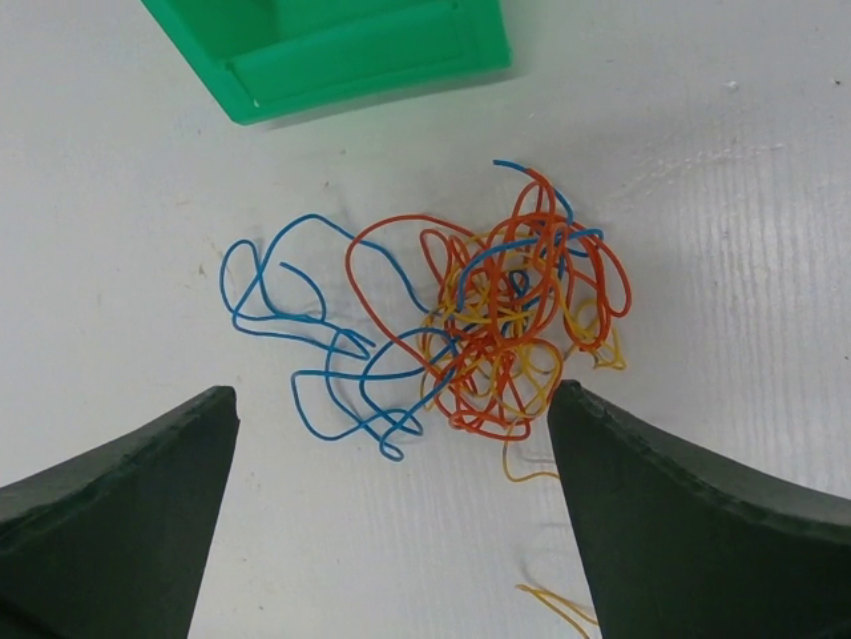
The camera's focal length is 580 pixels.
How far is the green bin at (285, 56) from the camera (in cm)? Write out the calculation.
Physical span ≈ 12.2 cm
Edge pixels: (188, 61), (509, 61)
Span in the image = 509 − 188 = 321 px
Depth = focal length × physical span ÷ span in the image = 580 × 12.2 ÷ 321 = 22.0 cm
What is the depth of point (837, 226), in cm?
19.8
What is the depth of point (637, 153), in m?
0.217
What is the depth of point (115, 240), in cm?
32.2
